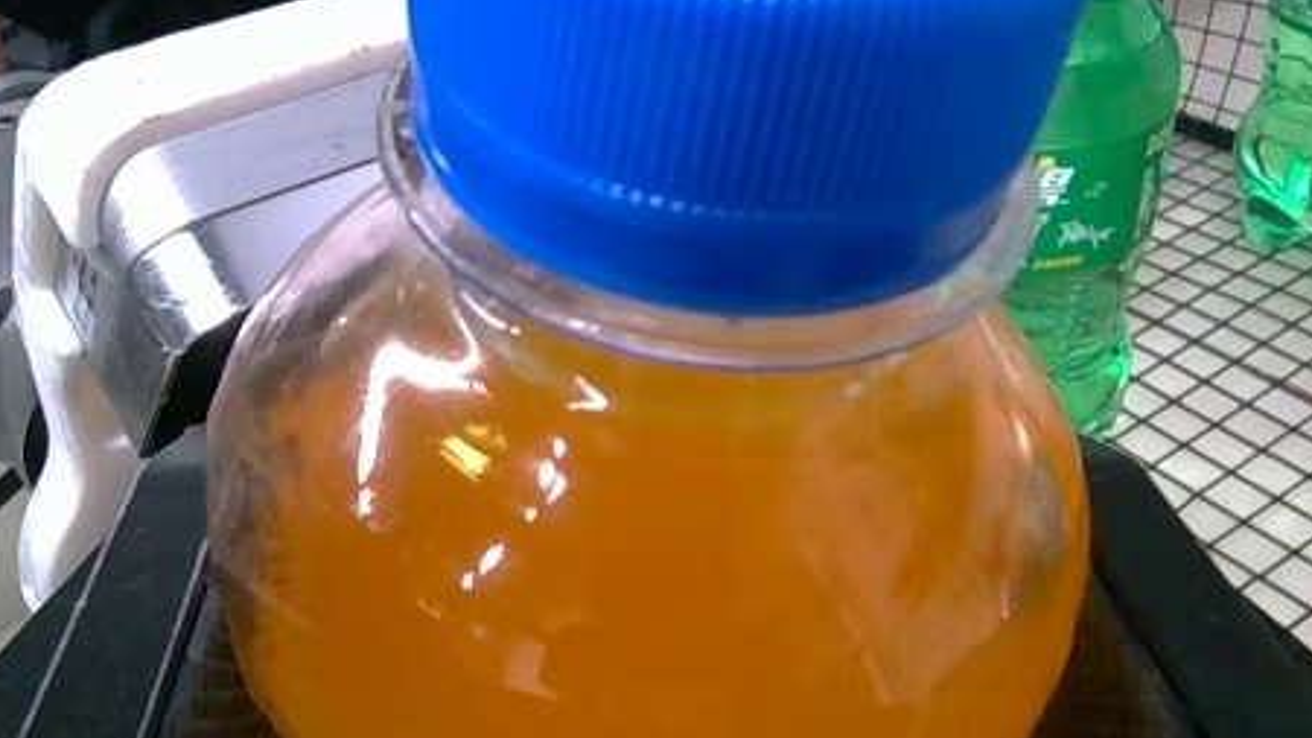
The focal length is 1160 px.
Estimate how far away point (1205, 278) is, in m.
0.346
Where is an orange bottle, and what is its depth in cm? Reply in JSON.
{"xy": [645, 488], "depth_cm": 5.7}
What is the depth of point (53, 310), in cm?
12.3
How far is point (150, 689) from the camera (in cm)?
6.1
